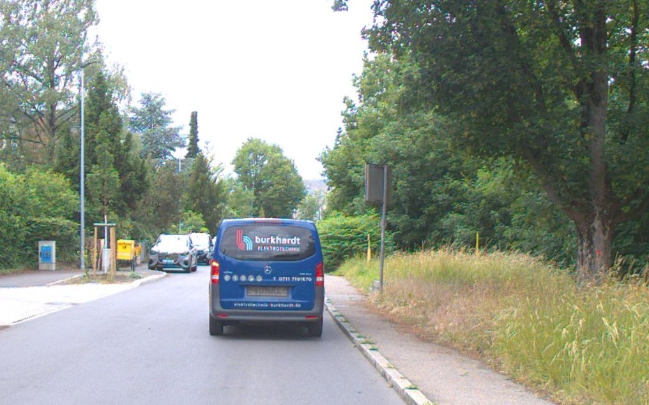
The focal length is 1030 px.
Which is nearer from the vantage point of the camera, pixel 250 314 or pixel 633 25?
pixel 250 314

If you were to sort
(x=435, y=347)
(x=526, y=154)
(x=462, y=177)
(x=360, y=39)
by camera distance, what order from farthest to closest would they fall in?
(x=462, y=177)
(x=360, y=39)
(x=526, y=154)
(x=435, y=347)

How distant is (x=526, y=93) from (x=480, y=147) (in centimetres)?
153

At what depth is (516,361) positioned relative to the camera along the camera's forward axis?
12.3 metres

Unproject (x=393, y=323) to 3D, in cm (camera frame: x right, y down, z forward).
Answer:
(127, 213, 1905)

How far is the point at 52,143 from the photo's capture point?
49.7 meters

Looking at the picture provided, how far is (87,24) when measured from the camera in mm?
51058

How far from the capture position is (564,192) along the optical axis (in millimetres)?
20976

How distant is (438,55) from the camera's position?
21.4 m

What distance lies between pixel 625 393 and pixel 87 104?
141 feet

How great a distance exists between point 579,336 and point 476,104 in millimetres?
10614

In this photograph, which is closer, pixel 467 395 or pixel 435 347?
pixel 467 395

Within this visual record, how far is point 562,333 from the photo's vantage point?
11359 mm

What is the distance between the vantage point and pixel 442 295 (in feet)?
63.2

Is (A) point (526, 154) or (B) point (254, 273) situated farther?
(A) point (526, 154)

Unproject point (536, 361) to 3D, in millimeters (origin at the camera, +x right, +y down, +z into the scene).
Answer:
(2350, 1692, 11514)

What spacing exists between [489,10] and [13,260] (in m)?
25.3

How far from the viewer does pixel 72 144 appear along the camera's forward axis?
45625 millimetres

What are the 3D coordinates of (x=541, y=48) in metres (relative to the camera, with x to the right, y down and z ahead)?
(4.28, -2.90, 20.70)

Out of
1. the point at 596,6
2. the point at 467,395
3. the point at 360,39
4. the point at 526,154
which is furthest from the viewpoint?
the point at 360,39

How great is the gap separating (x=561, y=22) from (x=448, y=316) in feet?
19.9

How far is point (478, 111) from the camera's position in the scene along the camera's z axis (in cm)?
2055

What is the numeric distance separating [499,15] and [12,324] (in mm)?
11611
